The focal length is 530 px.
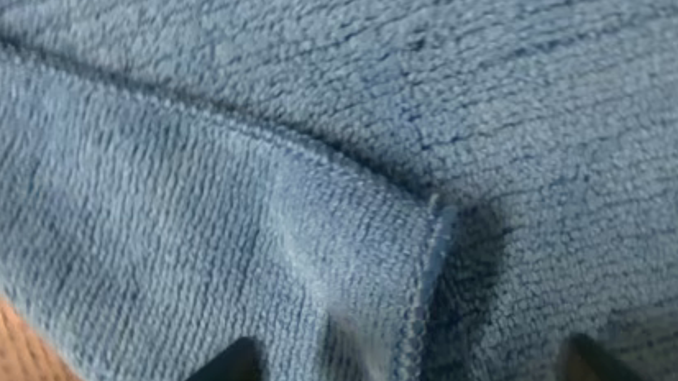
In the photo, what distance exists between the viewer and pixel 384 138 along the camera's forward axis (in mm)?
118

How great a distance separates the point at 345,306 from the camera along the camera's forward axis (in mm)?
120

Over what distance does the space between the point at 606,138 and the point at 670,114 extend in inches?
0.58

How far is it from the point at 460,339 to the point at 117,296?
81 millimetres

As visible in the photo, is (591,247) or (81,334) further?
(81,334)

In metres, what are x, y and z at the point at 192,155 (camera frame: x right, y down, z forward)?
(-0.033, -0.008, 0.127)

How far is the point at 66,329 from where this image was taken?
13.4 cm

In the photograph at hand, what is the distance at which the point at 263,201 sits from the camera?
0.125 meters

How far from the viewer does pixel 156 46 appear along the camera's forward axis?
128 millimetres

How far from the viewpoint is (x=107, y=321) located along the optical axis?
5.23 inches

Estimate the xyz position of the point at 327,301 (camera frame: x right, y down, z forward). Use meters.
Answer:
(-0.002, 0.025, 0.121)

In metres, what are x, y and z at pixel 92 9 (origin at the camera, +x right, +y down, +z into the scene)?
(-0.057, -0.042, 0.131)

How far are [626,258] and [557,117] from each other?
0.035 meters

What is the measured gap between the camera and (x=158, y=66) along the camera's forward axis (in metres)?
0.128

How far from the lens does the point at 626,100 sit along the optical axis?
0.108 meters

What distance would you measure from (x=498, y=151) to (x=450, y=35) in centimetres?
2.8

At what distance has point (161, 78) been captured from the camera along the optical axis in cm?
12.8

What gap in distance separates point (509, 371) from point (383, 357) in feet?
0.093

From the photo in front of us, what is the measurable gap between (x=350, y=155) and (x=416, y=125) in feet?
0.053

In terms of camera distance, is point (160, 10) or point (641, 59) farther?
point (160, 10)
